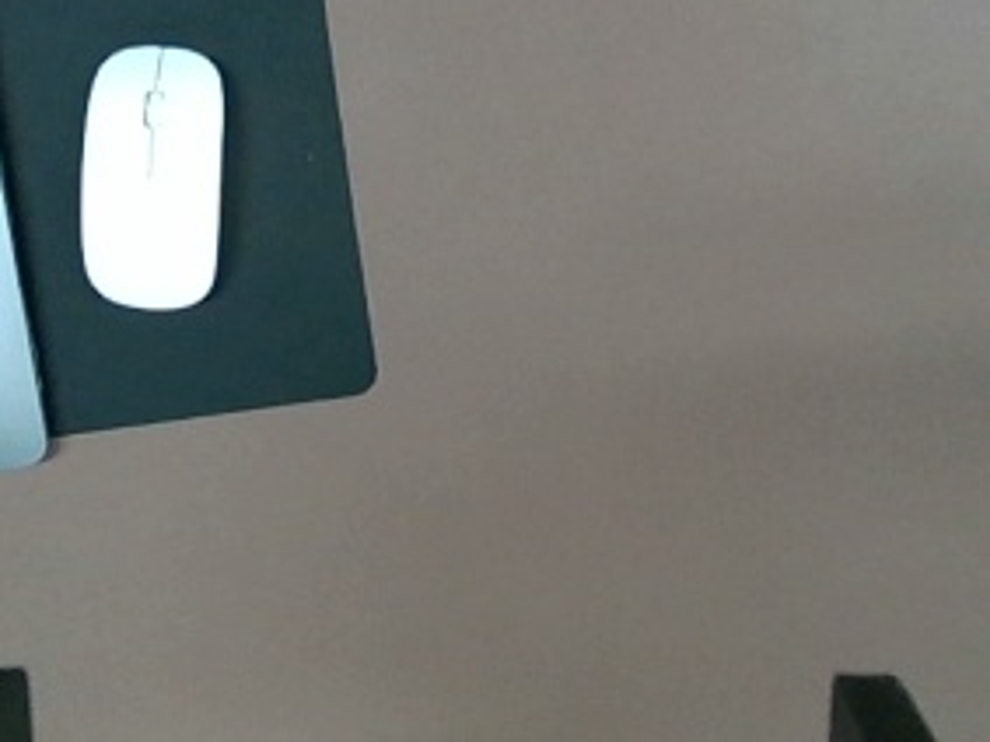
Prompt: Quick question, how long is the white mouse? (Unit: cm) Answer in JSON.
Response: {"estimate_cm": 11.2}

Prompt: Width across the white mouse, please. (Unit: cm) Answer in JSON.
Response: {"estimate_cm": 5.9}

